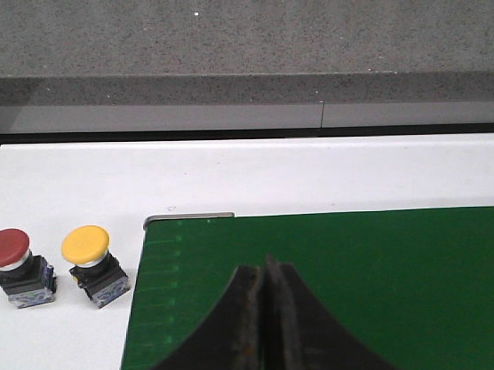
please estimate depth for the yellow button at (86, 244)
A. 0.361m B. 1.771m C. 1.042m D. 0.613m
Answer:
A.
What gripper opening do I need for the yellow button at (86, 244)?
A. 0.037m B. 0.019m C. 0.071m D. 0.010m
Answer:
A.
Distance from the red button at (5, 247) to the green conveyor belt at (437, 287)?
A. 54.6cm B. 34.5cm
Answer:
B.
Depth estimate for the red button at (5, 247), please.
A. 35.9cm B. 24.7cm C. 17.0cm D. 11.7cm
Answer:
A.
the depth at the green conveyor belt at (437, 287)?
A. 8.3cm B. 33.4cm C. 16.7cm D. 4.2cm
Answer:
B.
